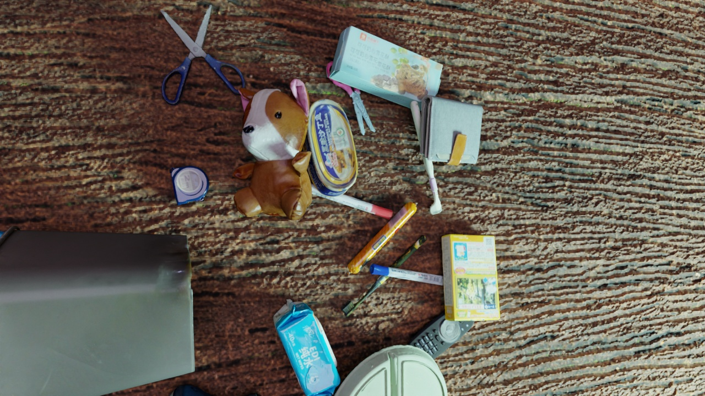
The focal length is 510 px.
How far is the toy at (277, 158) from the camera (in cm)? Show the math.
Edge pixels: (294, 78), (298, 219)
True size parallel to the image plane ≈ 20.5 cm
Size in the image = √((298 − 294)² + (219 − 78)²) = 141 px
Distance = focal length × true size ÷ size in the image = 510 × 20.5 ÷ 141 = 74.1 cm
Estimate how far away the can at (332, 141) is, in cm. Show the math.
Edge pixels: (325, 98), (335, 196)
True size parallel to the image plane ≈ 15.2 cm
Size in the image = √((335 − 325)² + (196 − 98)²) = 99 px
Distance = focal length × true size ÷ size in the image = 510 × 15.2 ÷ 99 = 78.3 cm
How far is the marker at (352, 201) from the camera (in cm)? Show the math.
Edge pixels: (311, 189), (392, 215)
True size parallel to the image plane ≈ 13.7 cm
Size in the image = √((392 − 311)² + (215 − 189)²) = 85 px
Distance = focal length × true size ÷ size in the image = 510 × 13.7 ÷ 85 = 82.2 cm
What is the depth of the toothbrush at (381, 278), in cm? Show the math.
Edge pixels: (344, 313), (426, 237)
True size parallel to the image plane ≈ 18.3 cm
Size in the image = √((426 − 344)² + (313 − 237)²) = 112 px
Distance = focal length × true size ÷ size in the image = 510 × 18.3 ÷ 112 = 83.3 cm
